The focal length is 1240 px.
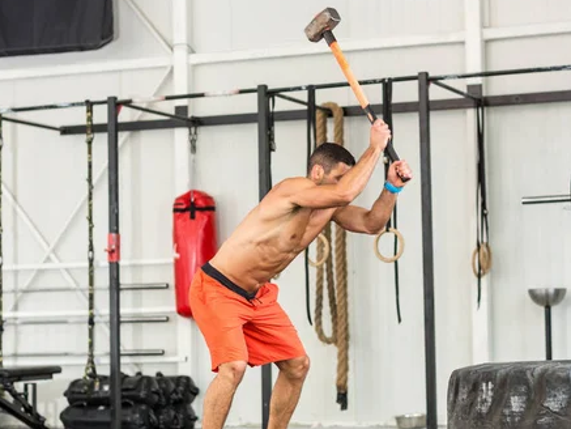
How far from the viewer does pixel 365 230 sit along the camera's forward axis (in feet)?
17.1

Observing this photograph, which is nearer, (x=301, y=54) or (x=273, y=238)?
(x=273, y=238)

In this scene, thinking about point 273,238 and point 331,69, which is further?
point 331,69

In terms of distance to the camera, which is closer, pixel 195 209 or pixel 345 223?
pixel 345 223

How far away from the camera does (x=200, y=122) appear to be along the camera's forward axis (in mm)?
9389

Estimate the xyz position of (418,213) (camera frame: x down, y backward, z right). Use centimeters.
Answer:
(0, -886, 96)

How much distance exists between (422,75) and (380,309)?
208cm

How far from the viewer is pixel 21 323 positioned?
389 inches

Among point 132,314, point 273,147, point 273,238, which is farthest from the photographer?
point 132,314

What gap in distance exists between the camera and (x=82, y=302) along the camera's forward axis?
9714 mm

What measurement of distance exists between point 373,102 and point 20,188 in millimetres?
2961

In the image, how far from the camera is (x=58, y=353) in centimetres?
971

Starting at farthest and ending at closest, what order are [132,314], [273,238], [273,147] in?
1. [132,314]
2. [273,147]
3. [273,238]

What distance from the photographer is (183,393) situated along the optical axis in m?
8.91

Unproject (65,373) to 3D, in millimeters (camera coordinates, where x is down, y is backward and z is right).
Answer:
(1245, -9734, -1720)

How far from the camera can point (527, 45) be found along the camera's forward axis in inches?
340

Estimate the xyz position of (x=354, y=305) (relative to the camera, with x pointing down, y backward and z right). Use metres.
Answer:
(0.66, -8.96, 0.50)

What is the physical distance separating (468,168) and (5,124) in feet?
12.6

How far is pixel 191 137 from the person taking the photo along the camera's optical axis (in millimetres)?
9389

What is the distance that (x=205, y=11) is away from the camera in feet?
31.4

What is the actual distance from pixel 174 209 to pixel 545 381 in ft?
18.7

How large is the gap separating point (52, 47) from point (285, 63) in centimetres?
187

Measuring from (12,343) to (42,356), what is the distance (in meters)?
0.30
